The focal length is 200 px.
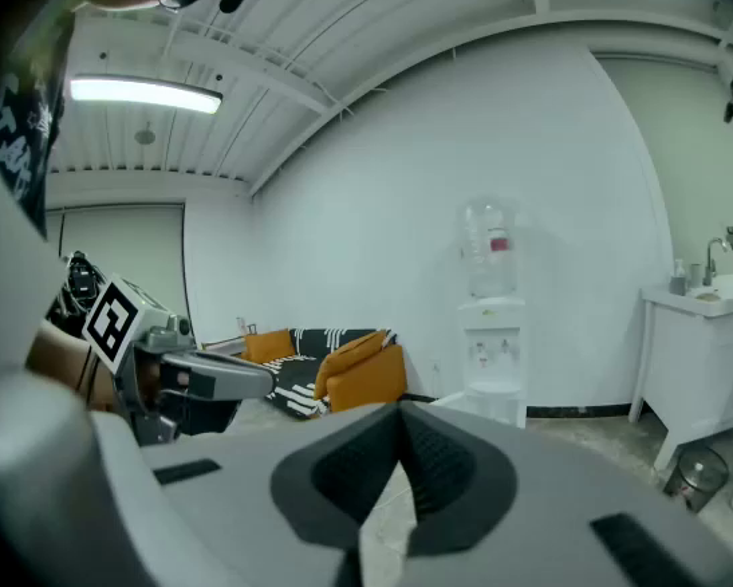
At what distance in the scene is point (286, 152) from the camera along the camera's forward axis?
2148 millimetres

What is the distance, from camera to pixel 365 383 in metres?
1.166

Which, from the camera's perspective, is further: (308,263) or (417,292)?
(308,263)

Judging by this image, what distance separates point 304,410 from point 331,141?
241.7cm

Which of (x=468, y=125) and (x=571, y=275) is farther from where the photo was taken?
(x=468, y=125)

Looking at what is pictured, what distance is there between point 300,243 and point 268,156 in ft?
4.691

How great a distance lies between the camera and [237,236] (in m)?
2.728

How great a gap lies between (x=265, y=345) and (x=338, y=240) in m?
1.406

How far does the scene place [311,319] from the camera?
2.239m

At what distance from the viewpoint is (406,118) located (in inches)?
50.93

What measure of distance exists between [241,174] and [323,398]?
10.886 ft

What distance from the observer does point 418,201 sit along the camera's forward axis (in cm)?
131.1

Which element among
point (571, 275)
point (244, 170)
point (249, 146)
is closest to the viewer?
point (571, 275)

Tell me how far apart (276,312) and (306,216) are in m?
1.397

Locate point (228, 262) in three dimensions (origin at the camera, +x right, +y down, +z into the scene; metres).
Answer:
(-1.906, -0.439, 2.579)

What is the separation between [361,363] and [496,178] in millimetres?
1391

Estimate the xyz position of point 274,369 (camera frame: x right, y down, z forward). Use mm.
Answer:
(-890, 703, 1803)

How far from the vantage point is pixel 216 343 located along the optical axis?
218.0 centimetres

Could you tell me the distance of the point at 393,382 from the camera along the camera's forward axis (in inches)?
54.42

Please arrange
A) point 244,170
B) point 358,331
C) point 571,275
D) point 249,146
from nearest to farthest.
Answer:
point 571,275 → point 358,331 → point 249,146 → point 244,170

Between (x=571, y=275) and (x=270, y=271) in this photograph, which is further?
(x=270, y=271)

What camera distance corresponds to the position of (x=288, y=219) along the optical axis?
2.407m

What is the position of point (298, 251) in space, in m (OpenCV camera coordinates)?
(-0.789, -0.484, 2.299)
